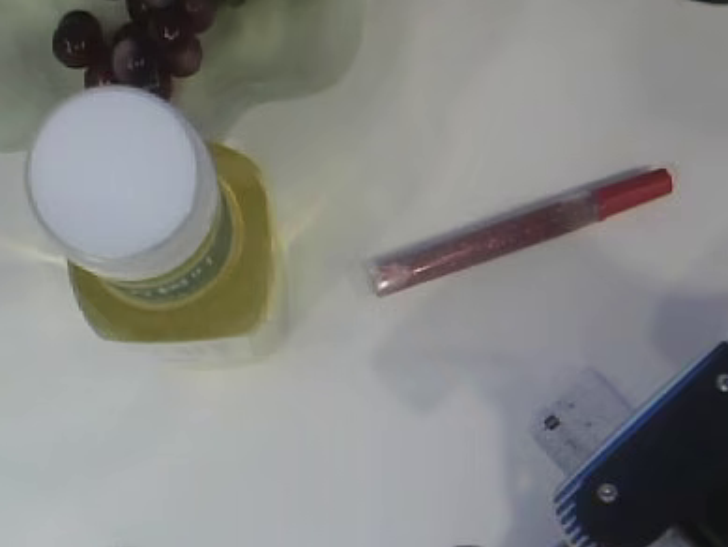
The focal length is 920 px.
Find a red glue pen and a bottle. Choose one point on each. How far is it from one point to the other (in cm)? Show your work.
Red glue pen: pixel (521, 233), depth ≈ 39.0 cm
Bottle: pixel (148, 233), depth ≈ 19.8 cm
Difference in the image plane ≈ 13.3 cm
Depth difference = 39.0 − 19.8 = 19.2 cm
Distance = √(difference in the image plane² + depth difference²) = √(13.3² + 19.2²) = 23.4 cm
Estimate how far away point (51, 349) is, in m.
0.402
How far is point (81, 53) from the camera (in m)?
0.377
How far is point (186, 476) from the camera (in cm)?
39.7
